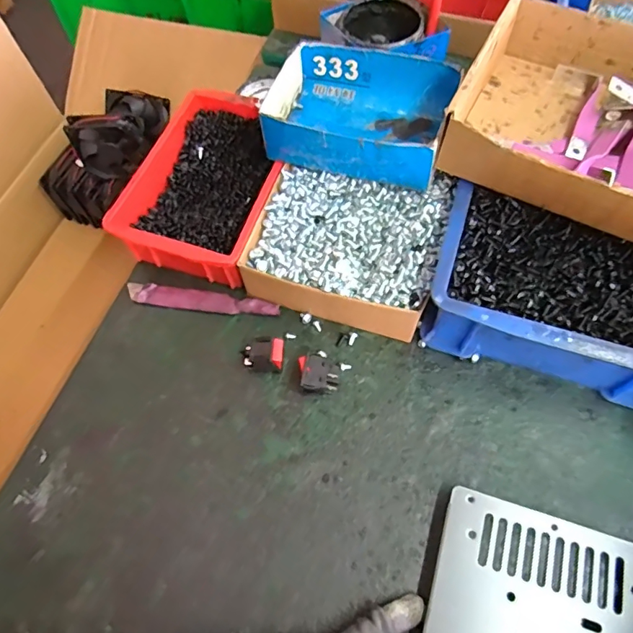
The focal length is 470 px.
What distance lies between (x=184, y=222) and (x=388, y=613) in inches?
14.60

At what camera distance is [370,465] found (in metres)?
0.377

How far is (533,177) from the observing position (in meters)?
0.345

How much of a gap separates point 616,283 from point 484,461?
17.7 cm

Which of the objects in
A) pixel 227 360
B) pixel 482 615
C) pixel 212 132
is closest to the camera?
pixel 482 615

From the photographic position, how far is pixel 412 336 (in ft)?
1.378

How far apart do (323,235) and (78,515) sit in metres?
0.302

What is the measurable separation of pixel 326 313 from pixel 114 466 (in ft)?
0.711

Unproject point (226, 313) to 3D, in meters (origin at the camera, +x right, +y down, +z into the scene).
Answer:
(-0.085, -0.002, 0.444)

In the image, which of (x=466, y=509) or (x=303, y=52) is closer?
(x=466, y=509)

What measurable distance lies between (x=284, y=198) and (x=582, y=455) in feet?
1.092

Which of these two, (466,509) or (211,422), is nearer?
(466,509)

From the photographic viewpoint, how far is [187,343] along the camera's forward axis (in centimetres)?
42.7

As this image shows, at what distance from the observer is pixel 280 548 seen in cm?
35.1

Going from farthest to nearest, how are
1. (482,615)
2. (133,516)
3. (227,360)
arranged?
(227,360) → (133,516) → (482,615)

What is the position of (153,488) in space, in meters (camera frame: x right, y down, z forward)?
(-0.128, 0.135, 0.374)

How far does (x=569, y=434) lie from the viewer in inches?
15.41

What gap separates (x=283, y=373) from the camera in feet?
1.362

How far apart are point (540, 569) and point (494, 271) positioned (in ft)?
0.721

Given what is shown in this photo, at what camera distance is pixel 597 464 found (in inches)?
14.97

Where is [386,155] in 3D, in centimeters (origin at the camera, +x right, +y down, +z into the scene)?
(5.7, -13.2, 39.0)

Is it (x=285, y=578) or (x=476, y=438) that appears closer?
(x=285, y=578)

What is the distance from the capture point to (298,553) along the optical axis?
1.147 feet
